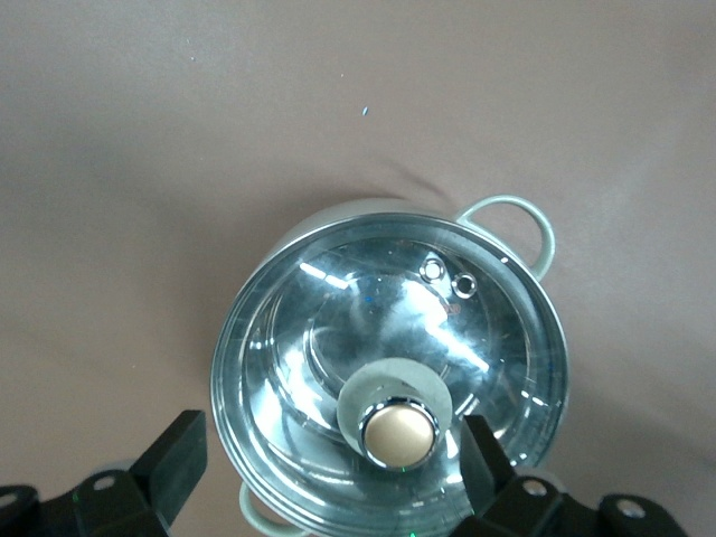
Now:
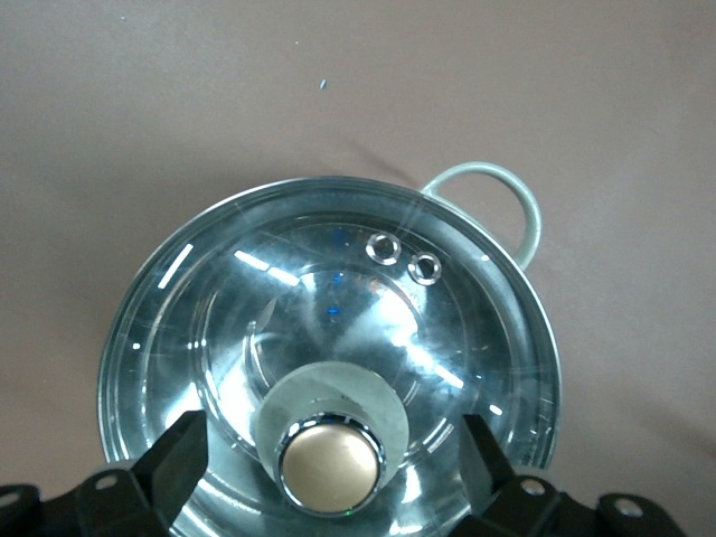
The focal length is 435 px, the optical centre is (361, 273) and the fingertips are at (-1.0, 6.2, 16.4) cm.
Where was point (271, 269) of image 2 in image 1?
[325, 276]
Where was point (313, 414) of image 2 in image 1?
[384, 398]
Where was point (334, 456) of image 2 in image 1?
[402, 428]
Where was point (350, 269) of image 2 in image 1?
[390, 273]
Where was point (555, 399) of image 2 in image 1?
[564, 380]
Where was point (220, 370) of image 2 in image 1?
[289, 363]
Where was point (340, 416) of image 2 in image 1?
[403, 399]
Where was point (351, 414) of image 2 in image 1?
[411, 397]
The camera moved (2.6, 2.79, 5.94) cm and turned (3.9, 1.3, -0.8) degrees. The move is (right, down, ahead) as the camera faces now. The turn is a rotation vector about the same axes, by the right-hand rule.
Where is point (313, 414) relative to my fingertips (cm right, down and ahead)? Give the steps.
In image 1: (384, 398)
Lens distortion: small
Without the rotation = (384, 398) rotated by (-3.9, -1.3, 0.8) degrees = (373, 431)
Disparity in x = 373 - 313 = 60 px
Pixels from centre = 373 - 361 = 12 px
Depth = (focal length × move right - pixels from centre × move ahead) / disparity = (435 × 2.6 - 12 × 5.94) / 60 = (1131 - 71.28) / 60 = 1059.72 / 60 = 17.7 cm
Right of the camera = (x - centre x) × depth / focal length = (313 - 361) × 17.7 / 435 = -2.0 cm
Down from the camera = (y - centre y) × depth / focal length = (414 - 273) × 17.7 / 435 = 5.7 cm
Offset = (right, down, depth) - fingertips = (-2.0, 5.7, 17.7) - (-1.0, 6.2, 16.4) = (-1.0, -0.5, 1.3) cm
Would the fingertips close on that exact spot? maybe
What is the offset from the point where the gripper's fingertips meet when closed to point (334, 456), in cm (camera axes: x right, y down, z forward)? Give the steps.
In image 1: (402, 428)
Lens distortion: small
Without the rotation = (402, 428) rotated by (-3.9, -1.3, 0.8) degrees = (391, 462)
Disparity in x = 391 - 334 = 57 px
Pixels from centre = 391 - 361 = 30 px
Depth = (focal length × move right - pixels from centre × move ahead) / disparity = (435 × 2.6 - 30 × 5.94) / 57 = (1131 - 178.2) / 57 = 952.8 / 57 = 16.7 cm
Right of the camera = (x - centre x) × depth / focal length = (334 - 361) × 16.7 / 435 = -1.0 cm
Down from the camera = (y - centre y) × depth / focal length = (456 - 273) × 16.7 / 435 = 7.0 cm
Offset = (right, down, depth) - fingertips = (-1.0, 7.0, 16.7) - (-1.0, 6.2, 16.4) = (0.0, 0.8, 0.3) cm
Would the fingertips close on that exact spot? yes
